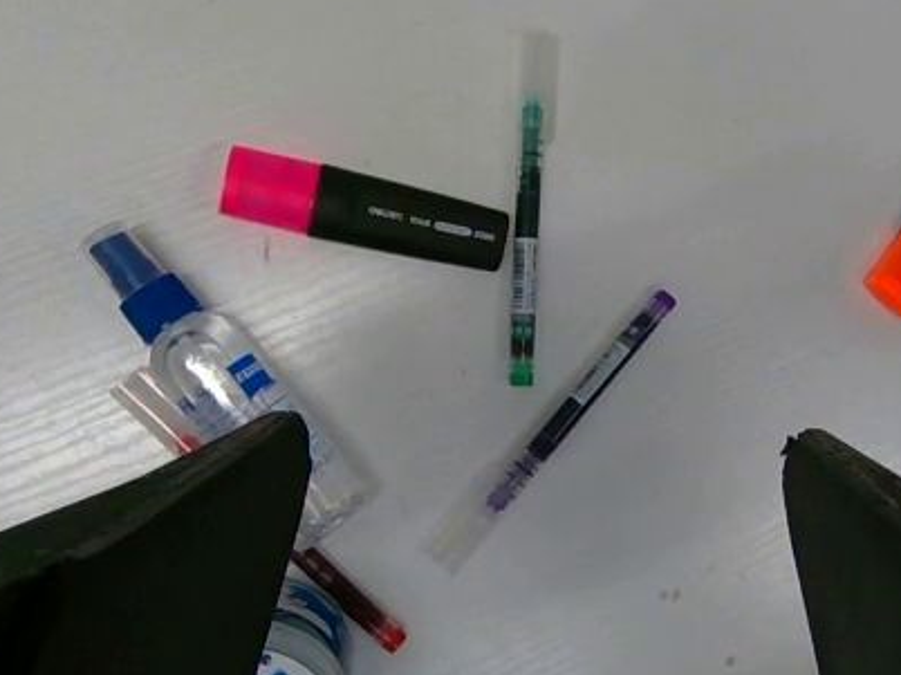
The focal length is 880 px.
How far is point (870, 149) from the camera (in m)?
0.390
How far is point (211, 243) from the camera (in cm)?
32.5
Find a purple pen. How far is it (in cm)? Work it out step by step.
Pixel: (453, 546)
Edges: (438, 562), (665, 293)
Apparent size = √((665 − 438)² + (562 − 293)²) = 352 px
Actual size ≈ 14.0 cm
Distance from the camera = focal length × actual size ÷ apparent size = 880 × 14.0 ÷ 352 = 35.0 cm
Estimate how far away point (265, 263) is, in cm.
32.9
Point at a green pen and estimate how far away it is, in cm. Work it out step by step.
Pixel: (539, 43)
Edges: (524, 387), (539, 33)
Apparent size = √((539 − 524)² + (387 − 33)²) = 354 px
Actual size ≈ 14.3 cm
Distance from the camera = focal length × actual size ÷ apparent size = 880 × 14.3 ÷ 354 = 35.5 cm
